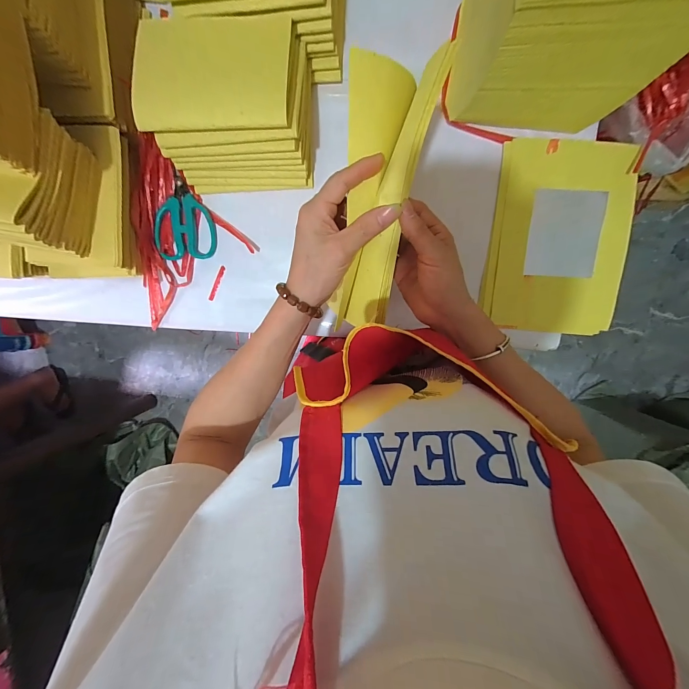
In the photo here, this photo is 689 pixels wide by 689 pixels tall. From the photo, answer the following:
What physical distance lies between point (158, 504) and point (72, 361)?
5.601 ft

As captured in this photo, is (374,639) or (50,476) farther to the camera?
(50,476)

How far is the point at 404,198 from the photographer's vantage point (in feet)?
0.852

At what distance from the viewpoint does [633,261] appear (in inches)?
50.41

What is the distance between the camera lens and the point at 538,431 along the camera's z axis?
7.34 inches

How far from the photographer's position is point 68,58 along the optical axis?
312 mm

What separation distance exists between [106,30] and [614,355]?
1.737 meters

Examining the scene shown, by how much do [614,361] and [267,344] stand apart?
1.581m

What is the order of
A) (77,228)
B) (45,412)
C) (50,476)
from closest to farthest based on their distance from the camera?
(77,228) < (50,476) < (45,412)

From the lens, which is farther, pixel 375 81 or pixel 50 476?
pixel 50 476

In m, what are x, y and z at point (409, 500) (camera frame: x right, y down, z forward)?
(0.035, 0.083, 0.163)

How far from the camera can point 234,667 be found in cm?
12.8

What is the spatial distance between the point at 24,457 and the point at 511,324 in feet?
5.034

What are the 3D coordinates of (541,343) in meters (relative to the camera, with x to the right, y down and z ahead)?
(0.271, -0.001, 0.421)

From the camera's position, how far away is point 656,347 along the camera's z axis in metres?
1.265

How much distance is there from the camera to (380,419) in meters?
0.188

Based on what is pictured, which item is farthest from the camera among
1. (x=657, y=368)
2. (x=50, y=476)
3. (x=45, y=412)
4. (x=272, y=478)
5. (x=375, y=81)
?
(x=45, y=412)

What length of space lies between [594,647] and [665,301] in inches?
65.35

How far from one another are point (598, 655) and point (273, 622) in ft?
0.430

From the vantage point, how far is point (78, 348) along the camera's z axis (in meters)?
1.453

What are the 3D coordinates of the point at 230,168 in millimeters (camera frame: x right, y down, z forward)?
(-142, -219, 382)

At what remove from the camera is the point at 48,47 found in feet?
0.960

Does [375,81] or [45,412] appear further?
[45,412]
